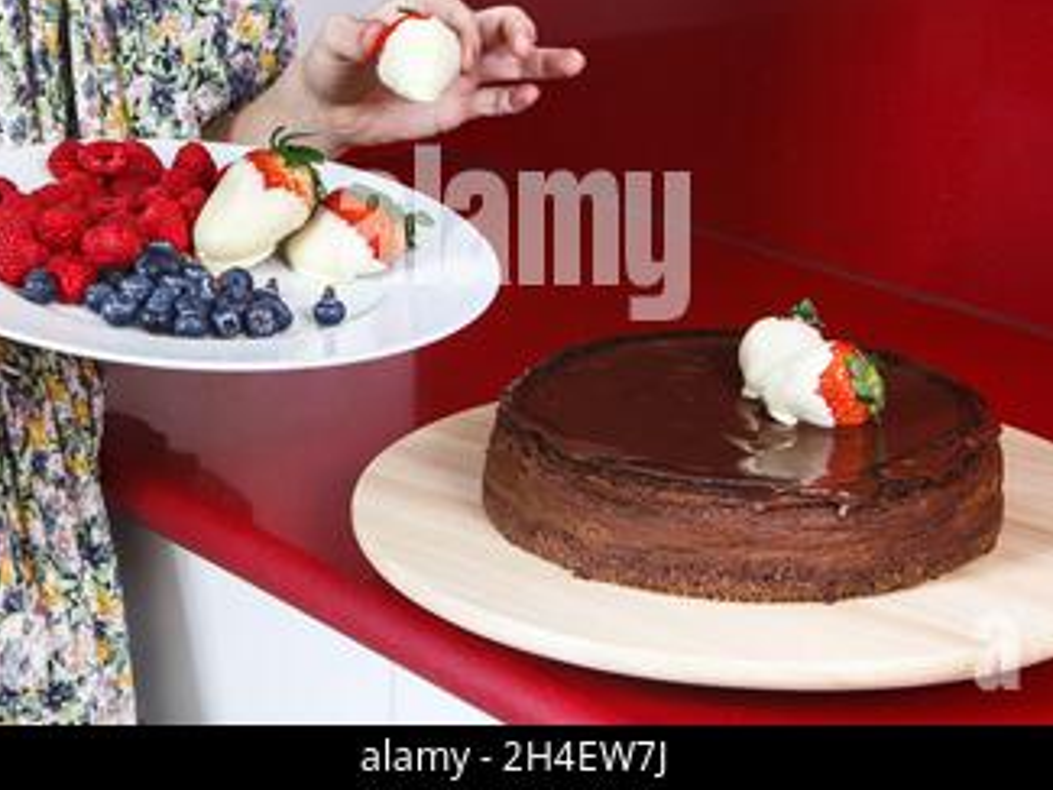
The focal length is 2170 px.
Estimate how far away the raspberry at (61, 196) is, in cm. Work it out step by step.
Edges: (30, 197), (85, 195)
Physical size ≈ 3.2 cm
Size in pixels = √((85 - 30)² + (197 - 195)²) = 55 px
Distance = focal length · physical size / size in pixels = 2170 · 3.2 / 55 = 126.3 cm
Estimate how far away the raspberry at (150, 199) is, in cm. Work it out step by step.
Edges: (132, 205), (167, 190)
Physical size ≈ 2.3 cm
Size in pixels = √((167 - 132)² + (205 - 190)²) = 38 px
Distance = focal length · physical size / size in pixels = 2170 · 2.3 / 38 = 131.3 cm
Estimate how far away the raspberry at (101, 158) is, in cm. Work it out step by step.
Edges: (77, 158), (131, 158)
Physical size ≈ 3.3 cm
Size in pixels = 131 - 77 = 54 px
Distance = focal length · physical size / size in pixels = 2170 · 3.3 / 54 = 132.6 cm
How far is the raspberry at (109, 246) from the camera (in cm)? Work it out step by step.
Edges: (80, 243), (145, 243)
Physical size ≈ 3.7 cm
Size in pixels = 145 - 80 = 65 px
Distance = focal length · physical size / size in pixels = 2170 · 3.7 / 65 = 123.5 cm
